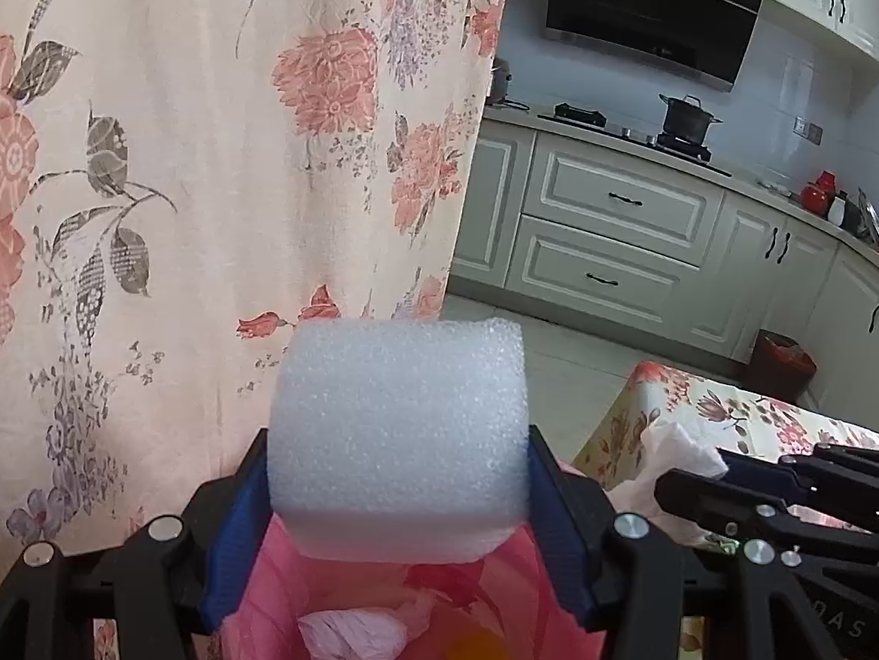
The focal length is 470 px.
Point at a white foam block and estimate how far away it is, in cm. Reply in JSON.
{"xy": [399, 423], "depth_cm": 10.0}
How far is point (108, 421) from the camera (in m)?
0.160
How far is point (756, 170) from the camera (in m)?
1.595
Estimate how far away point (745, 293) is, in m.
1.431
